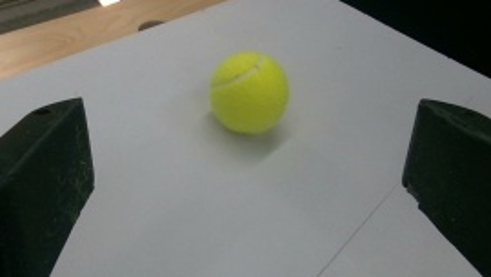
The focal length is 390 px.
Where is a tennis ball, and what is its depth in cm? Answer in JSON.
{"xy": [248, 81], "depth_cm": 29.8}
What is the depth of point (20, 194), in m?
0.070
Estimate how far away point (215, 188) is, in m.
0.293
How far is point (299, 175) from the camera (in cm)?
31.7
